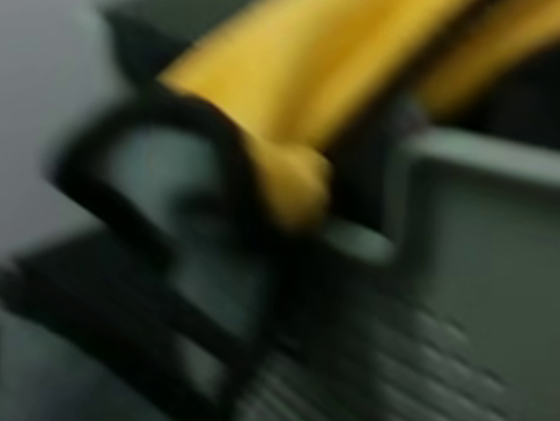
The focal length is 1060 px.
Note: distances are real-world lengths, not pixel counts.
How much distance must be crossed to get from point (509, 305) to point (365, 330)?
0.221 feet

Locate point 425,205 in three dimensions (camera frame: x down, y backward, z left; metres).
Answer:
(-0.001, -0.244, -0.033)

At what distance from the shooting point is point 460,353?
0.854 ft

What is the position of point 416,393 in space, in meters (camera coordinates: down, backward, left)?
(0.048, -0.285, -0.036)

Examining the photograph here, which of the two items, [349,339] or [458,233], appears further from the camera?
[349,339]

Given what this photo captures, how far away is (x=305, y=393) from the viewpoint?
0.350 metres

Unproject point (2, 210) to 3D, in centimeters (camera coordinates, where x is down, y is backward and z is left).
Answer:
(0.0, -70.3, 18.2)

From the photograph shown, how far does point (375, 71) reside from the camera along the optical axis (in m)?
0.295

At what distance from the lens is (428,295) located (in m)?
0.262

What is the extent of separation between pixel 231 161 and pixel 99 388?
0.946ft

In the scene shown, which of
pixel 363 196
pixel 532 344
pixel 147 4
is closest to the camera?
pixel 532 344

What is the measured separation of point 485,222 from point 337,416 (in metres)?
0.124

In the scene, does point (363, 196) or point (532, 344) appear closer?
point (532, 344)

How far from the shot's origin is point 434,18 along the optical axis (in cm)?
30.5

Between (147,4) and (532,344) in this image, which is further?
(147,4)

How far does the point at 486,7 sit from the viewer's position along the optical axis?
31.3 cm

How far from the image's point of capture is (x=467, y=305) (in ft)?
0.819

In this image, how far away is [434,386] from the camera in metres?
0.277

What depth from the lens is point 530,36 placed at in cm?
31.7

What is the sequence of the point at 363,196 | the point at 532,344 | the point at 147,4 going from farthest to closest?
the point at 147,4 > the point at 363,196 > the point at 532,344

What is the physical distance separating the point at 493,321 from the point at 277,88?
84 millimetres

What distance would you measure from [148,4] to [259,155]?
210 mm

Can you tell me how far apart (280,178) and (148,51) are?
0.154m
